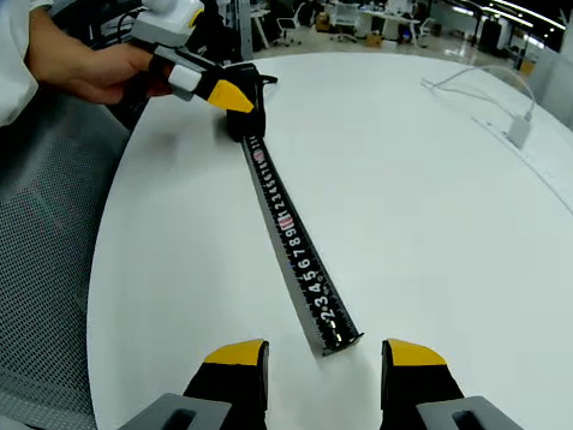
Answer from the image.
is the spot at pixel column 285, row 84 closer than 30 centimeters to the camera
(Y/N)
N
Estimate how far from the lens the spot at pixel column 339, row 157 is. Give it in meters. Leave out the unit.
0.250
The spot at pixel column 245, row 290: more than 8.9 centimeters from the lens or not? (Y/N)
Y
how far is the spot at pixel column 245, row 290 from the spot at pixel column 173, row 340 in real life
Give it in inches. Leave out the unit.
2.6
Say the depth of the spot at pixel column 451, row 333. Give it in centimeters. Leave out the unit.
13.2
